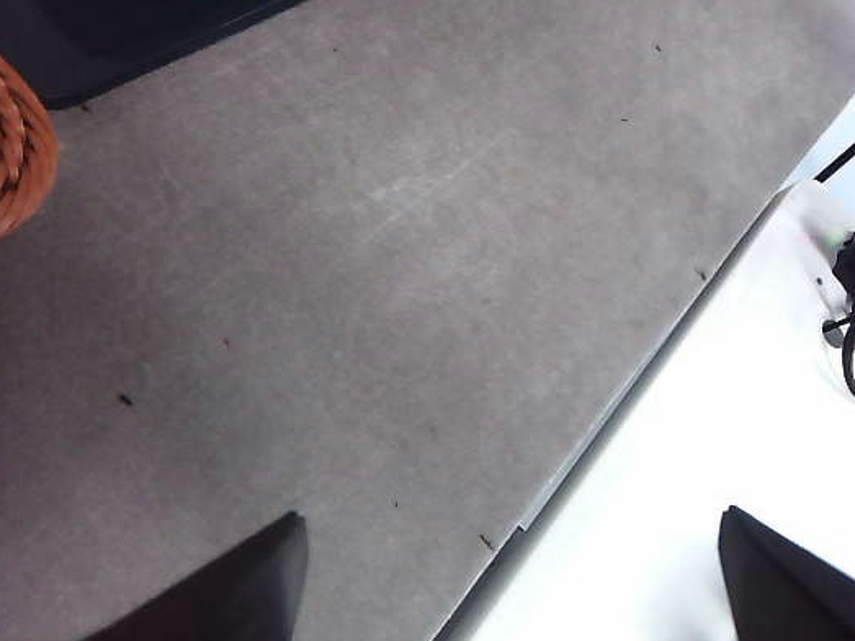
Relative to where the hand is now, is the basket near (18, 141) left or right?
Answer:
left
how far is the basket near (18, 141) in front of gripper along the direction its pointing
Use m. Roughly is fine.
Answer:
approx. 0.13 m
